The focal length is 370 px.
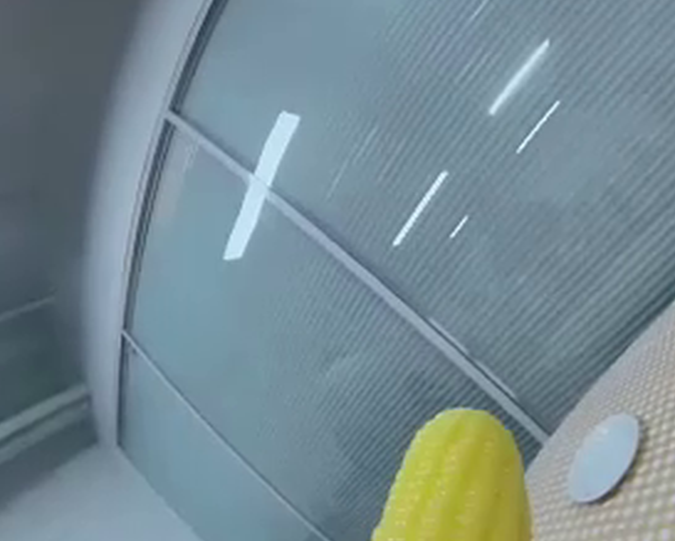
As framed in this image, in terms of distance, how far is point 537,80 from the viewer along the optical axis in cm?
79.0

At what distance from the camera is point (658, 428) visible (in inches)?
12.09

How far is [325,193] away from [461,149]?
403mm

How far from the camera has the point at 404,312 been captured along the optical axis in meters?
1.021

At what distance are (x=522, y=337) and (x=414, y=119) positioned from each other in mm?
612

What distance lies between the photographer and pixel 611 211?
0.719 meters

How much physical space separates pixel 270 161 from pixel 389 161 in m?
0.404

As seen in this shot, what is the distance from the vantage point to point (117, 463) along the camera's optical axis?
2329 mm

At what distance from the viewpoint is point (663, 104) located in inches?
25.13

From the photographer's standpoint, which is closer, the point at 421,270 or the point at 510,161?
the point at 510,161

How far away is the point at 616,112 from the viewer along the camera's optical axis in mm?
698

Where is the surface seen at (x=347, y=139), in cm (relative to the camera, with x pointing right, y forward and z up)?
(1.9, 107.9, 35.8)

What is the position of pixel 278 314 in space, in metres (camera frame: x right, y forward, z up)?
(-0.201, 1.292, -0.143)

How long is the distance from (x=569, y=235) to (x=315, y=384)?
0.902 m

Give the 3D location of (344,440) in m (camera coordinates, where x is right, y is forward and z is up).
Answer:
(0.008, 1.205, -0.577)

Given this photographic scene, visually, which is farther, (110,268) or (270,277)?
(110,268)

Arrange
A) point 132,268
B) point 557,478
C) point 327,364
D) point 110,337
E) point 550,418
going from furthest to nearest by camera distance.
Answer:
1. point 110,337
2. point 132,268
3. point 327,364
4. point 550,418
5. point 557,478

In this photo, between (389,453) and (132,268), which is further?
(132,268)

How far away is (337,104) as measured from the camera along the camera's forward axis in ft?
3.556

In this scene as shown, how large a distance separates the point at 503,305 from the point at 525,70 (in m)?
0.559

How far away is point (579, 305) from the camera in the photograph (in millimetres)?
767

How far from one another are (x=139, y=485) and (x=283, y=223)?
7.231 feet

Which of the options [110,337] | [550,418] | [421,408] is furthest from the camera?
[110,337]
